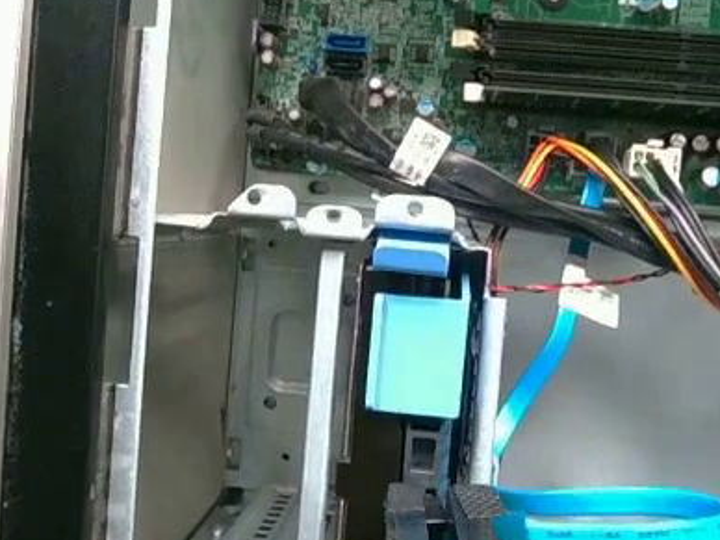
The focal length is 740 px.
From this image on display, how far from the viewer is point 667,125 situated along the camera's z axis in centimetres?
28.3

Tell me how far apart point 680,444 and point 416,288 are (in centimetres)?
20.7

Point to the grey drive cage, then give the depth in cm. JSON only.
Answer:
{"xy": [290, 336], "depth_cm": 32.6}

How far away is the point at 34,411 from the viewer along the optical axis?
0.16 meters

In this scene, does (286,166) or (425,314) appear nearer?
(425,314)

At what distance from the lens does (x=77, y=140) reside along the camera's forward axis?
15.2 cm

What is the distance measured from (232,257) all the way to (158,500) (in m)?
0.11

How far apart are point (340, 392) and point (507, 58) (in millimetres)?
172

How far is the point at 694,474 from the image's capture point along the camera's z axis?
31.4cm

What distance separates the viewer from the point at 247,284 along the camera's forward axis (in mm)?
326

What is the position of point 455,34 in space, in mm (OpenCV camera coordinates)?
(37, -90, 277)

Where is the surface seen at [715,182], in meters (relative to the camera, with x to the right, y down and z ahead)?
(0.139, -0.034, 0.280)

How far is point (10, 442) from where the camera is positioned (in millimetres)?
158

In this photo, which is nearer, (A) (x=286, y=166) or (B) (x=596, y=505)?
(B) (x=596, y=505)

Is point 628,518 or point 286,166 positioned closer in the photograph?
point 628,518

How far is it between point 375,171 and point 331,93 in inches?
1.26

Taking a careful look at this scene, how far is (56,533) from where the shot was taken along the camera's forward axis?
0.519ft

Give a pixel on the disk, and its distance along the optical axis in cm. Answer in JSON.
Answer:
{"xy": [412, 349], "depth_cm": 16.4}

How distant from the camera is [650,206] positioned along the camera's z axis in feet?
0.79

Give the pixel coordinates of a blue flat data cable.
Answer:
(618, 522)
